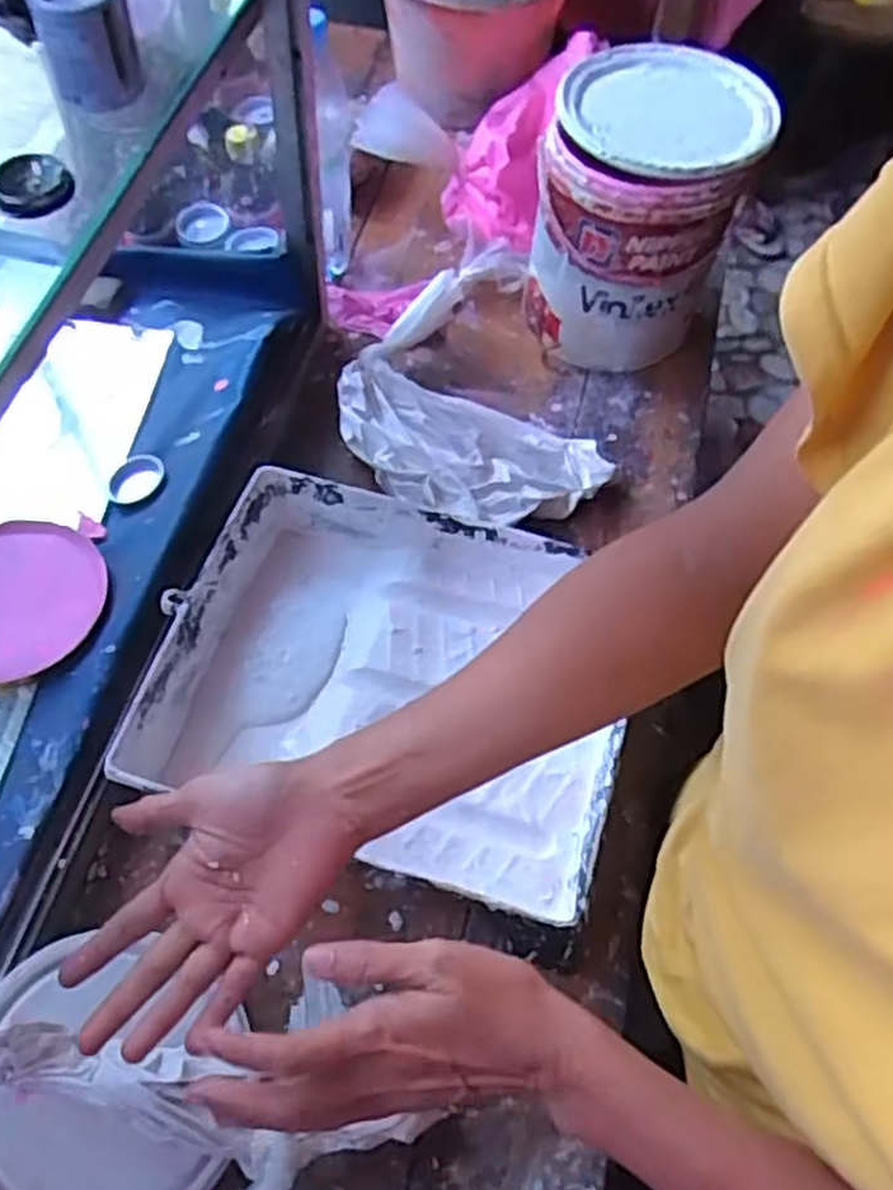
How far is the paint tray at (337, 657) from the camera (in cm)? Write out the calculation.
Opposite edges: (164, 608), (618, 762)
True size ≈ 37.2 cm
Size in the image = √((618 − 164)² + (762 − 608)²) = 479 px
Focal length ≈ 860 px
Distance from the camera = focal length × true size / size in the image = 860 × 37.2 / 479 = 66.8 cm
